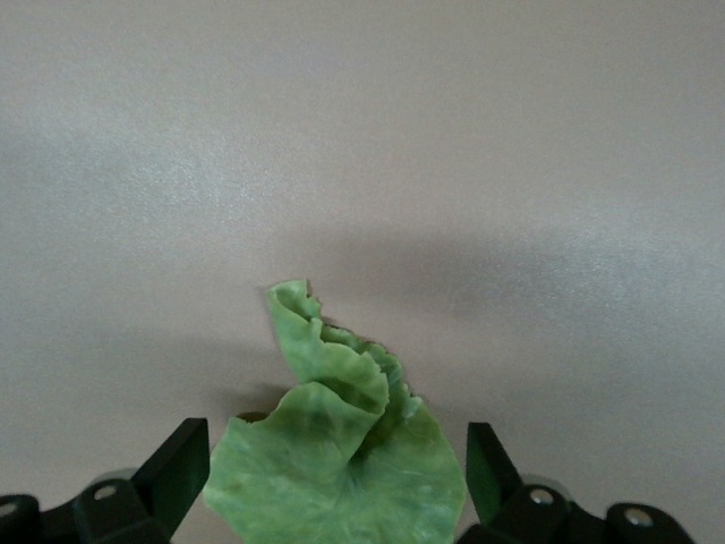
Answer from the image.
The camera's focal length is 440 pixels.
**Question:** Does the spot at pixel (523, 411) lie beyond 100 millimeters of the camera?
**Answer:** yes

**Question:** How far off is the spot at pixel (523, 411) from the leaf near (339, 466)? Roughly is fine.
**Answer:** Close to 85 millimeters.

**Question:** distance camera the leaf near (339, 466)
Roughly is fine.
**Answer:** Looks like 179 millimeters.

